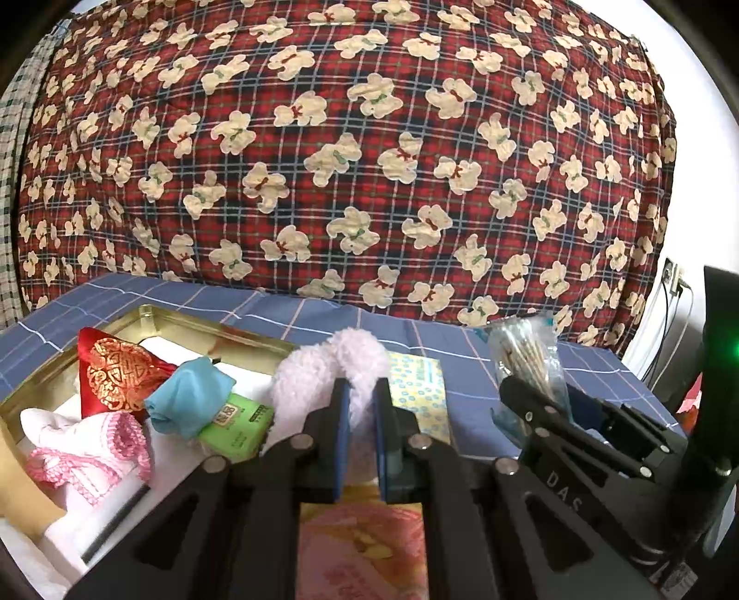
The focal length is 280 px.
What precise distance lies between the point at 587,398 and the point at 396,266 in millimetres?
336

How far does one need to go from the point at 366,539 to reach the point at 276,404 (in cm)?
8.0

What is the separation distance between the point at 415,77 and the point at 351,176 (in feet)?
0.598

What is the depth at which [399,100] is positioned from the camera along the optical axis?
0.994 feet

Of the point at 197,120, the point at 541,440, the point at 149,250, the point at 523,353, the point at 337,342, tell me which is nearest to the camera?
the point at 541,440

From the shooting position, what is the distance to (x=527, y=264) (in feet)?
1.413

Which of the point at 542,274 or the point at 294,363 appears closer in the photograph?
the point at 294,363

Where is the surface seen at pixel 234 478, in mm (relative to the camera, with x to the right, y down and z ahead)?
(-35, 45, 63)

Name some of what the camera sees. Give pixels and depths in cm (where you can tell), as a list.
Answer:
- light blue cloth (190,402): 14.5 cm
- pink-and-white knitted cloth (88,455)
- green tissue pack (236,425): 15.5 cm
- gold tin (199,326): 23.7 cm
- red embroidered pouch (116,374)

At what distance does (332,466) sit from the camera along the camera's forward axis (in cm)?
6.9

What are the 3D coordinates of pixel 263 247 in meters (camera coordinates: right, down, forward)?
(-0.146, -0.102, 0.398)

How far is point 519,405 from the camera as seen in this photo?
13.4cm

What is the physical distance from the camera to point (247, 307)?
1.261 ft

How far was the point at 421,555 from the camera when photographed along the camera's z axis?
3.36 inches

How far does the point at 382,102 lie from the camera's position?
0.304m

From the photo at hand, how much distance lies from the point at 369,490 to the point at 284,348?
141 mm

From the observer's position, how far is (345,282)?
43.7 centimetres

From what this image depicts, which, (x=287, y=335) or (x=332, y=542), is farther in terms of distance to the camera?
(x=287, y=335)
